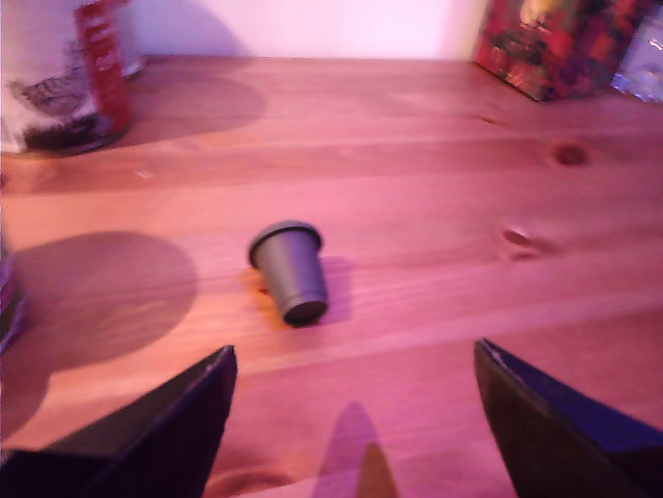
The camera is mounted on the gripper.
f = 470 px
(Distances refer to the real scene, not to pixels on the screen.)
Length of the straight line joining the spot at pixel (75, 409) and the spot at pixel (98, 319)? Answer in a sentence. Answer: The actual distance between the spot at pixel (75, 409) and the spot at pixel (98, 319) is close to 1.7 inches.
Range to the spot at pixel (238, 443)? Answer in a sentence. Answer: Relative to the camera, the spot at pixel (238, 443) sits at a depth of 6.7 inches.
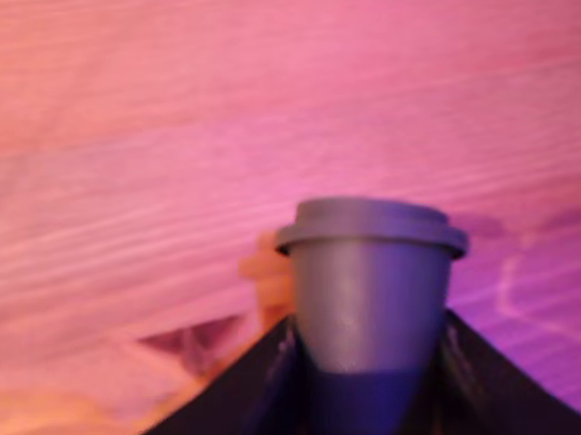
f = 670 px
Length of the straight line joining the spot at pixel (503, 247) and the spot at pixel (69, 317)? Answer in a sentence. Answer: The actual distance between the spot at pixel (503, 247) and the spot at pixel (69, 317) is close to 3.7 inches.
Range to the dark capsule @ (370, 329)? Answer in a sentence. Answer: Relative to the camera, the dark capsule @ (370, 329) sits at a depth of 4.3 inches.
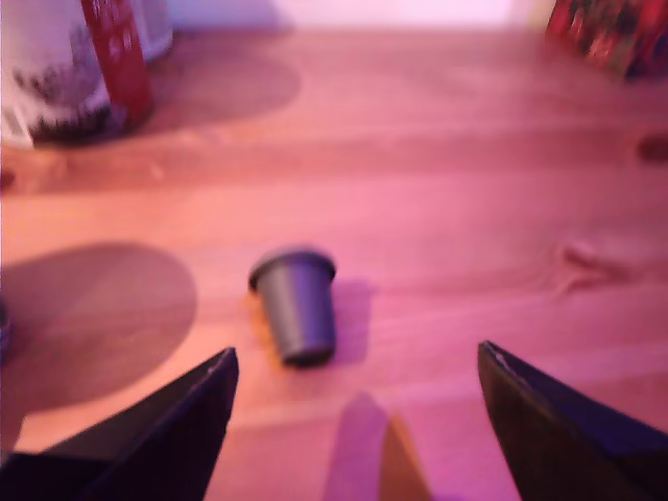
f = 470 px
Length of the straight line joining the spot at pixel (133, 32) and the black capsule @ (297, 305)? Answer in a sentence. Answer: The actual distance between the spot at pixel (133, 32) and the black capsule @ (297, 305) is close to 8.4 inches.
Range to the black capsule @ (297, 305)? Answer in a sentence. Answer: Relative to the camera, the black capsule @ (297, 305) sits at a depth of 7.0 inches.
